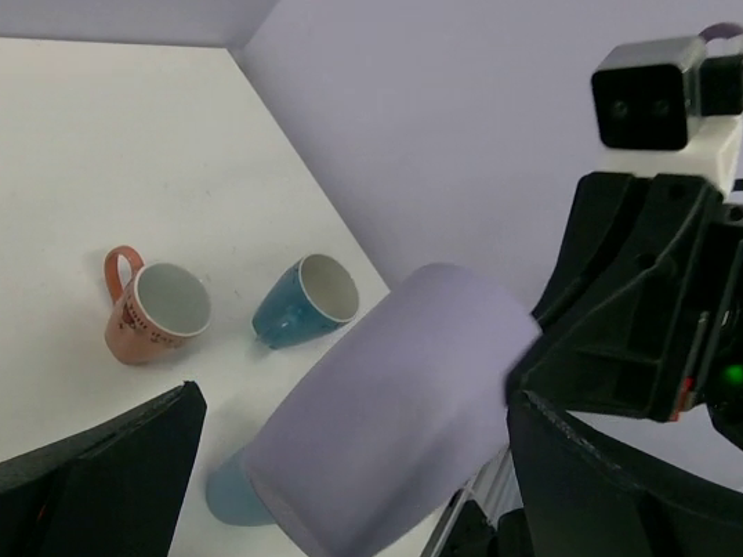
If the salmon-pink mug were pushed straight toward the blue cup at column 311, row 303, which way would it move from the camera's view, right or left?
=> Right.
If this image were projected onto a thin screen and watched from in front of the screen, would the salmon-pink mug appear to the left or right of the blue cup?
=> Left.
